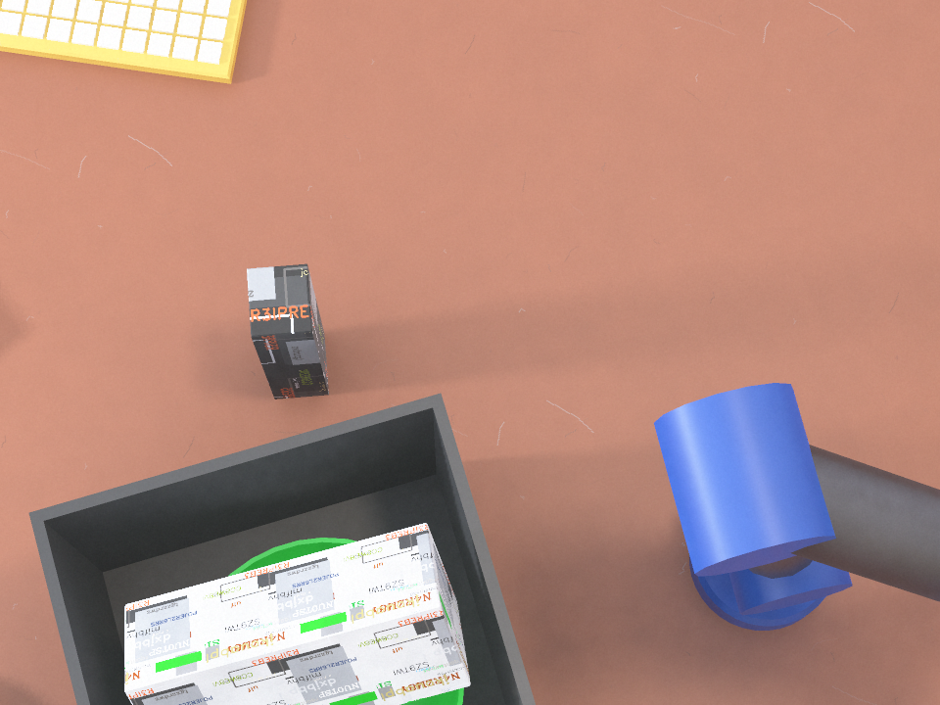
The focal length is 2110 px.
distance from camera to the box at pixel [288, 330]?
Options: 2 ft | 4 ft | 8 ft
4 ft

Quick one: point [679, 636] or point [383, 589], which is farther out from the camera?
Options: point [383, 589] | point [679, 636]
point [679, 636]

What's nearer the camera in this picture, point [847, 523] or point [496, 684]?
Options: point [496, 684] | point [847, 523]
point [847, 523]

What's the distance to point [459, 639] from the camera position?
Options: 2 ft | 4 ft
4 ft

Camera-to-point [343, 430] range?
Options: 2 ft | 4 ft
4 ft

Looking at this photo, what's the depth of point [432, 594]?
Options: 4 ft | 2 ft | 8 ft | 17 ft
4 ft

